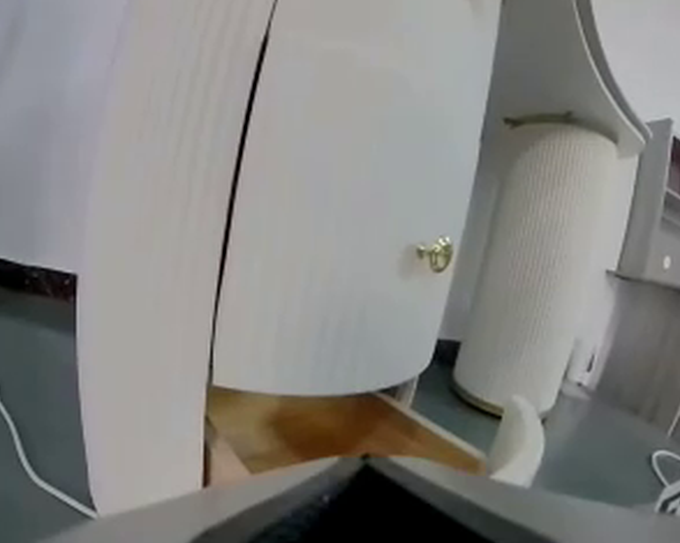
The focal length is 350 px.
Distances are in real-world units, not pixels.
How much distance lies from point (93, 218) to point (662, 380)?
142.0 centimetres

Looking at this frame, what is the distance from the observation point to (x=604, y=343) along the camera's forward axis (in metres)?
1.083

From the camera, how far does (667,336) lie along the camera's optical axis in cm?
85.2

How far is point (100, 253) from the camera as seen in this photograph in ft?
0.751

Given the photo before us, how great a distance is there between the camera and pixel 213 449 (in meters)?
0.232

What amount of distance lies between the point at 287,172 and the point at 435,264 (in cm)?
11.6

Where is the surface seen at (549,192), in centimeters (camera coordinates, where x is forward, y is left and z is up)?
(70.7, -47.2, 18.4)

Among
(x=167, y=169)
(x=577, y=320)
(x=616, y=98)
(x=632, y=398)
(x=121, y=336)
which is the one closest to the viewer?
(x=167, y=169)

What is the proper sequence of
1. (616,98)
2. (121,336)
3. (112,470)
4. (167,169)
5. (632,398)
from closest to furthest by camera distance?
1. (167,169)
2. (121,336)
3. (112,470)
4. (616,98)
5. (632,398)

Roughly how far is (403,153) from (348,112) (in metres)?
0.046

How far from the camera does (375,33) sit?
0.644ft

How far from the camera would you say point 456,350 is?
1.055m

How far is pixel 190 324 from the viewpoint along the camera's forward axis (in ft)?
0.700

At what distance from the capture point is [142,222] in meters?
0.212

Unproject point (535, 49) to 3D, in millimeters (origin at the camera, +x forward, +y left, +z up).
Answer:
(478, -318, 374)

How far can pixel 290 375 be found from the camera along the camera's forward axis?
22.3cm

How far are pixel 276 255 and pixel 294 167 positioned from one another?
2.09 inches

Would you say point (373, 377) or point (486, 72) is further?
point (486, 72)

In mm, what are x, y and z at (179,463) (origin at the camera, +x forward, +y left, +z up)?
(232, 124, -145)

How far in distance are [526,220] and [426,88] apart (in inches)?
25.11

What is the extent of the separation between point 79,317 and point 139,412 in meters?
0.096

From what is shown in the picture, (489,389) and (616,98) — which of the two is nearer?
(616,98)

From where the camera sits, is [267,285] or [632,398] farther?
[632,398]
